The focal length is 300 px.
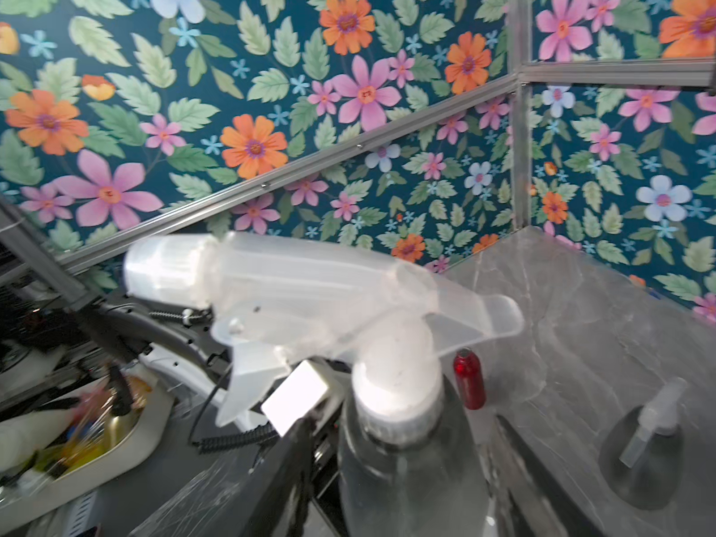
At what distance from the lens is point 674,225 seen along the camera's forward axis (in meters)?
0.49

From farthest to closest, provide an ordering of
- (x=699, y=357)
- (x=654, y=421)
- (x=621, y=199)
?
(x=621, y=199) > (x=699, y=357) > (x=654, y=421)

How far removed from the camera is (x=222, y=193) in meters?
0.61

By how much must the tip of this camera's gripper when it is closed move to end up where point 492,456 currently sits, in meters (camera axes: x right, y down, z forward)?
(0.030, 0.004, -0.008)

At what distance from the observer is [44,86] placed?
0.50 meters

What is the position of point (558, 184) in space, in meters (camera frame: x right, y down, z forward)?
(0.509, -0.198, 0.709)

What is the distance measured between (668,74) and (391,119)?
0.47 meters

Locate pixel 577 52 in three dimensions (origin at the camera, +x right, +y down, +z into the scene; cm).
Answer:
(42.9, -39.6, 53.8)

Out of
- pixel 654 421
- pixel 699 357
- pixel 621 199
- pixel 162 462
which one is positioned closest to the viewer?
pixel 654 421

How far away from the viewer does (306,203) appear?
0.69 metres

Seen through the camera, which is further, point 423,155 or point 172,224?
point 423,155

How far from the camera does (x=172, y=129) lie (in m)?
0.56

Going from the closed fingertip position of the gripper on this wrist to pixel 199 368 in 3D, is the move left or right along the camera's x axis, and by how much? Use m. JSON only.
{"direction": "left", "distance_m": 0.186}

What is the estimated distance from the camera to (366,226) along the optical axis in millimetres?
768

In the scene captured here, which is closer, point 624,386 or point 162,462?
point 624,386

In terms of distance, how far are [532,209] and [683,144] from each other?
397 millimetres

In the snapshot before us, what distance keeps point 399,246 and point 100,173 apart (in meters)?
0.62

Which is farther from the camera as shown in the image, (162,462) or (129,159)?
(162,462)

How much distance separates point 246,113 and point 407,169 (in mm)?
363

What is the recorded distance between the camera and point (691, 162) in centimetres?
43.7

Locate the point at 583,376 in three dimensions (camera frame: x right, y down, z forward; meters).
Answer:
(0.406, 0.181, 0.505)

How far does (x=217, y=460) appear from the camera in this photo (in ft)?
2.12

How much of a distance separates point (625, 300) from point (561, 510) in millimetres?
735

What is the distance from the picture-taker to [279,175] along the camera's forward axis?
62.4 cm

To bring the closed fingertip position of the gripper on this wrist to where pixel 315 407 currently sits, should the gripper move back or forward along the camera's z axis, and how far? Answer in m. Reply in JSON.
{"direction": "forward", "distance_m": 0.065}

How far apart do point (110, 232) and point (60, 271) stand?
97mm

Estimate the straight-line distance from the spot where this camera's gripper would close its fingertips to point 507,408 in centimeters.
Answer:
52.2
